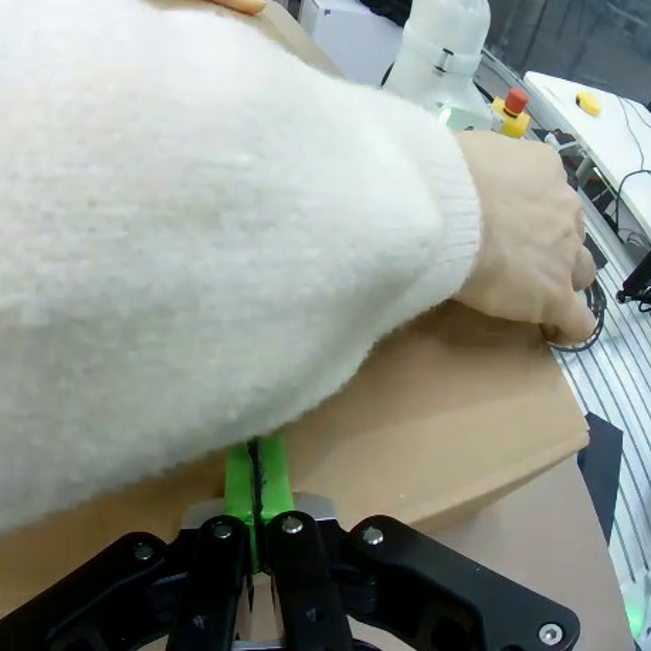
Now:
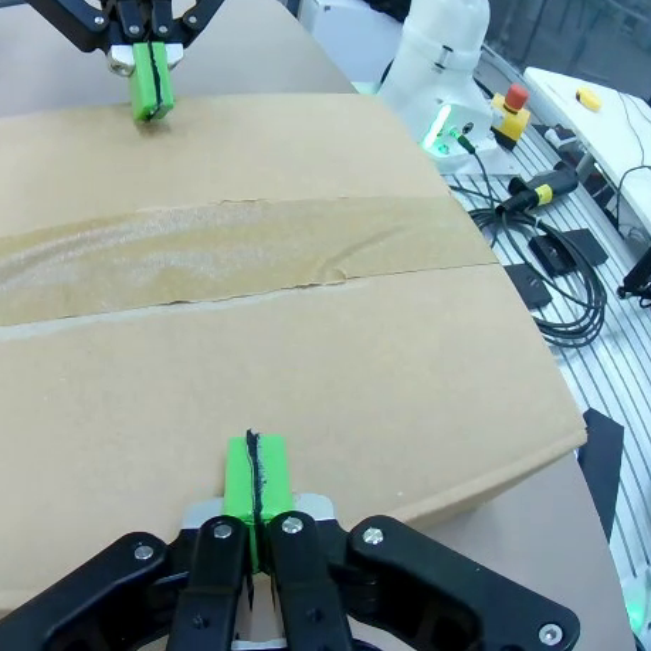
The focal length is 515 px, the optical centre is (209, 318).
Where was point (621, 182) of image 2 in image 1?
[621, 186]
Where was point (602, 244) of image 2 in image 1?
[601, 249]
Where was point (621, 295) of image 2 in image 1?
[621, 300]
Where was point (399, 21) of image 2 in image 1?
[399, 25]
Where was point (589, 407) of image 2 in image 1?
[588, 411]
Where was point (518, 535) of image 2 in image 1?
[518, 539]
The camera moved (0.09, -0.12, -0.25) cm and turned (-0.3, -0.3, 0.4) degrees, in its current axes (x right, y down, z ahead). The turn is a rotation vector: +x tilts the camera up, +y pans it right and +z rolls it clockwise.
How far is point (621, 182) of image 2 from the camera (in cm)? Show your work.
Same point in image 1: (621, 186)
Lens distortion: too large to triangulate
Depth ≈ 63.7 cm
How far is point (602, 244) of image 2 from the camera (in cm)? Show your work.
Same point in image 1: (601, 249)
Lens distortion: too large to triangulate
Depth ≈ 63.2 cm
